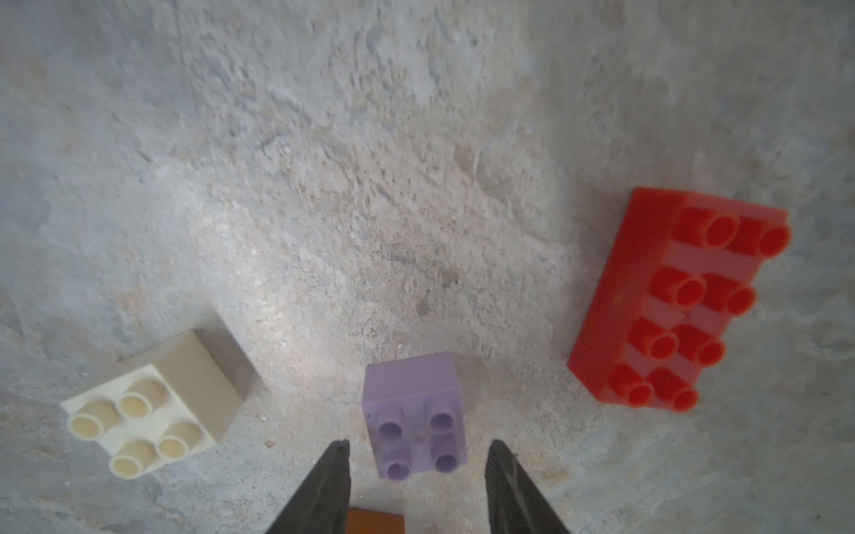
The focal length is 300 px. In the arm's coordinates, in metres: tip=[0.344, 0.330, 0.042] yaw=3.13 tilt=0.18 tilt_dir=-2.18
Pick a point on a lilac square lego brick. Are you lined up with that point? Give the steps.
Lilac square lego brick: at (412, 416)
Where the gripper would land: (415, 447)
Gap right in the image ≈ 0.000 m
Gap up in the image ≈ 0.011 m
Image right, in the arm's axes = (cos(yaw), sin(yaw)) = (cos(3.13), sin(3.13)) = (-1.000, 0.012)
Image up, in the arm's axes = (-sin(yaw), cos(yaw)) = (-0.012, -1.000)
Move = gap right × image right + gap up × image up = 0.000 × (-1.000, 0.012) + 0.011 × (-0.012, -1.000) = (0.000, -0.011) m
Goal = tip + move = (0.344, 0.330) + (0.000, -0.011) = (0.344, 0.319) m
Distance to move = √(0.000² + (-0.011)²) = 0.011 m
Lined up (within 0.02 m)? 0.011 < 0.02, so yes
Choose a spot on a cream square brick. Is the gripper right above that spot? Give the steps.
Cream square brick: at (152, 407)
Where the gripper would land: (415, 447)
Gap right in the image ≈ -0.075 m
Gap up in the image ≈ 0.019 m
Image right, in the arm's axes = (cos(yaw), sin(yaw)) = (cos(3.13), sin(3.13)) = (-1.000, 0.012)
Image up, in the arm's axes = (-sin(yaw), cos(yaw)) = (-0.012, -1.000)
Move = gap right × image right + gap up × image up = -0.075 × (-1.000, 0.012) + 0.019 × (-0.012, -1.000) = (0.075, -0.020) m
Goal = tip + move = (0.344, 0.330) + (0.075, -0.020) = (0.419, 0.310) m
Distance to move = √(0.075² + (-0.020)²) = 0.078 m
Lined up (within 0.02 m)? 0.078 ≥ 0.02, so no
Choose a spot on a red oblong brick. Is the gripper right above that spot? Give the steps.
Red oblong brick: at (674, 300)
Where the gripper would land: (415, 447)
Gap right in the image ≈ 0.073 m
Gap up in the image ≈ 0.048 m
Image right, in the arm's axes = (cos(yaw), sin(yaw)) = (cos(3.13), sin(3.13)) = (-1.000, 0.012)
Image up, in the arm's axes = (-sin(yaw), cos(yaw)) = (-0.012, -1.000)
Move = gap right × image right + gap up × image up = 0.073 × (-1.000, 0.012) + 0.048 × (-0.012, -1.000) = (-0.074, -0.047) m
Goal = tip + move = (0.344, 0.330) + (-0.074, -0.047) = (0.270, 0.283) m
Distance to move = √((-0.074)² + (-0.047)²) = 0.088 m
Lined up (within 0.02 m)? 0.088 ≥ 0.02, so no
